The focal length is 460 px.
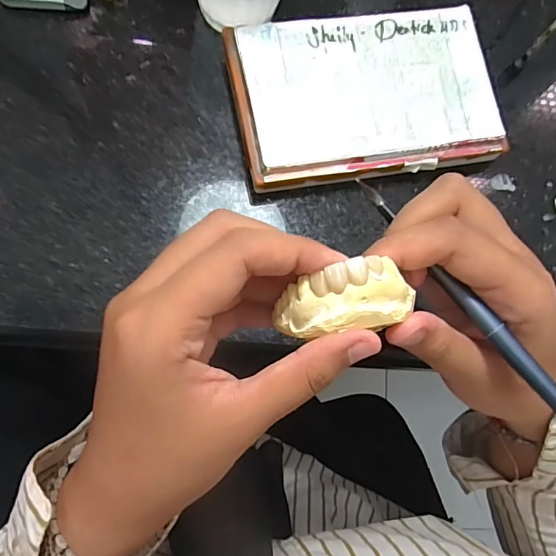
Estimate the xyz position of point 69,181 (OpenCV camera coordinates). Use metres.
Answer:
(-0.114, -0.051, 0.254)

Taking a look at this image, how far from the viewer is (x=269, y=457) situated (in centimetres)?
37.1

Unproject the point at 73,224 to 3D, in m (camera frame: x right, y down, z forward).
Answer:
(-0.110, -0.027, 0.248)

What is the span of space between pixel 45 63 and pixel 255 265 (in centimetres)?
20.7

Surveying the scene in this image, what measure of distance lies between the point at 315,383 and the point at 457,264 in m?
0.070

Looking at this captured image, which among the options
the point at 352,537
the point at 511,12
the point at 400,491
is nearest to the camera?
the point at 352,537

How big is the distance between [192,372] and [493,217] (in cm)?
13.1

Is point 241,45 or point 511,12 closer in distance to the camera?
point 241,45

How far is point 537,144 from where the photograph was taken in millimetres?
304

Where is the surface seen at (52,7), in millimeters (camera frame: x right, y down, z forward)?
(-128, -151, 276)

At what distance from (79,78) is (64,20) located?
0.036 meters

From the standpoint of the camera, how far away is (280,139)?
25.7 centimetres

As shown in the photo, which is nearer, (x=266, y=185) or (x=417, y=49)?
(x=266, y=185)

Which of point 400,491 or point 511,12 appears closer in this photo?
point 511,12

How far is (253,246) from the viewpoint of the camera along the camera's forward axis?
0.146m

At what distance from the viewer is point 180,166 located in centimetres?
26.7

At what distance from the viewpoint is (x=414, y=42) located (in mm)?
285

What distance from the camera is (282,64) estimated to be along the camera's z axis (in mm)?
268

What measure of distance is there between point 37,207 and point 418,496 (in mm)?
476

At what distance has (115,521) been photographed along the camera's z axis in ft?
0.517

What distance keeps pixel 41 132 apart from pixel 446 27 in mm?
241

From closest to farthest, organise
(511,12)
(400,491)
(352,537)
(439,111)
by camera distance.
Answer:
(352,537) → (439,111) → (511,12) → (400,491)

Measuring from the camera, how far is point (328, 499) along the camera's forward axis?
13.82 inches
